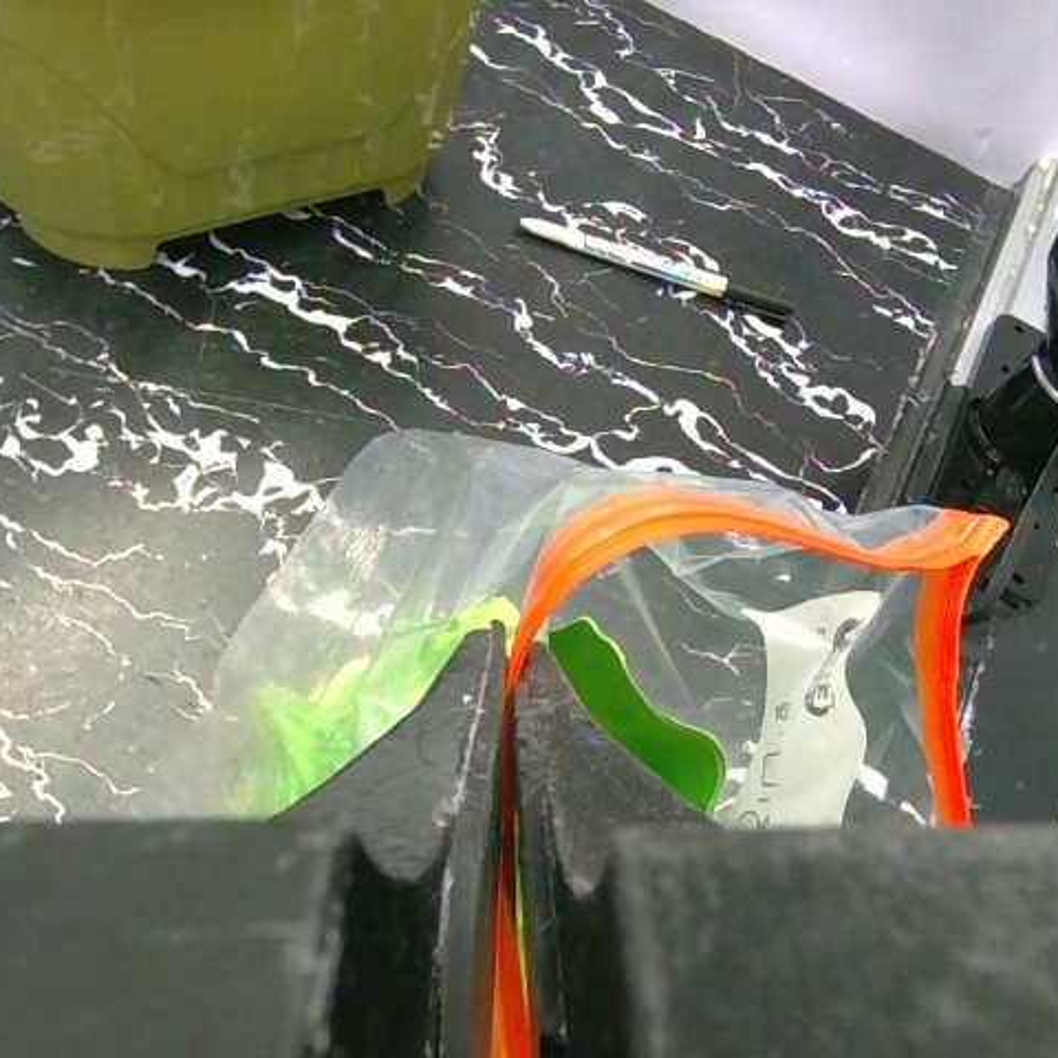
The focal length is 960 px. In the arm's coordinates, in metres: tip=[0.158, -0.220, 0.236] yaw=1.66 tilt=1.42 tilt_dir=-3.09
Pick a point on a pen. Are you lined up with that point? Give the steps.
Pen: pixel (611, 252)
Going straight down, the gripper lands at: (362, 912)
Gap right in the picture: about 0.107 m
Gap up in the picture: about 0.354 m
Picture right, in the arm's axes = (cos(yaw), sin(yaw)) = (cos(1.66), sin(1.66)) = (-0.089, 0.996)
Picture up, in the arm's axes = (-sin(yaw), cos(yaw)) = (-0.996, -0.089)
Move = gap right * picture right + gap up * picture up = 0.107 * (-0.089, 0.996) + 0.354 * (-0.996, -0.089) = (-0.362, 0.075) m
Goal = tip + move = (0.158, -0.220) + (-0.362, 0.075) = (-0.204, -0.145) m
Length of the move = sqrt((-0.362)^2 + 0.075^2) = 0.370 m
Lined up (within 0.02 m)? 0.370 >= 0.02, so no
